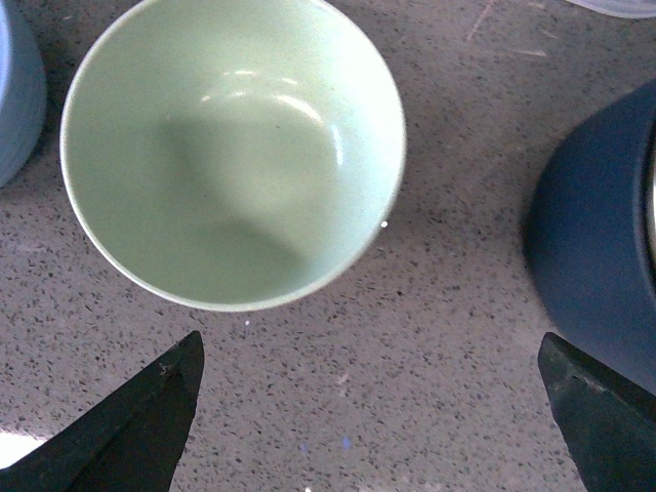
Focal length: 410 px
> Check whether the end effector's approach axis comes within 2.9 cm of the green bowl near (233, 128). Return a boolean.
false
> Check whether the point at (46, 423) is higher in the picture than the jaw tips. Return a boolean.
false
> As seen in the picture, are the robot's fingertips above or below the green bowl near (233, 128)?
below
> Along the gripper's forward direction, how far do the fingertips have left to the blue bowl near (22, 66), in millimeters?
108 mm
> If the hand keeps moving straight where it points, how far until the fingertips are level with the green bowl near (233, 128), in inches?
5.5 in
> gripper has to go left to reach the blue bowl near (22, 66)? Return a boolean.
true
